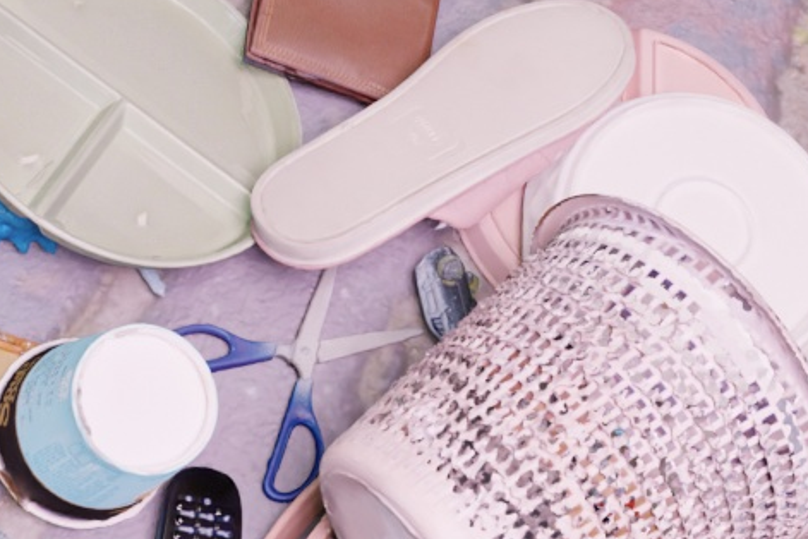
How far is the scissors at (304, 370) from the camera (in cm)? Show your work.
Opposite edges: (175, 330), (421, 335)
Physical span across the view: about 14.7 cm
Apparent span = sqrt((421 - 175)^2 + (335 - 330)^2) = 246 px
Focal length: about 1570 px
Distance from the camera = focal length * physical span / apparent span = 1570 * 14.7 / 246 = 93.8 cm
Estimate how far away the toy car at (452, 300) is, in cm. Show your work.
Opposite edges: (416, 263), (465, 319)
Physical span across the view: about 4.5 cm
Apparent span = sqrt((465 - 416)^2 + (319 - 263)^2) = 74 px
Distance from the camera = focal length * physical span / apparent span = 1570 * 4.5 / 74 = 95.5 cm
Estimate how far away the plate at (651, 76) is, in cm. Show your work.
Opposite edges: (458, 244), (725, 68)
Physical span across the view: about 20.4 cm
Apparent span = sqrt((725 - 458)^2 + (244 - 68)^2) = 320 px
Distance from the camera = focal length * physical span / apparent span = 1570 * 20.4 / 320 = 100.1 cm
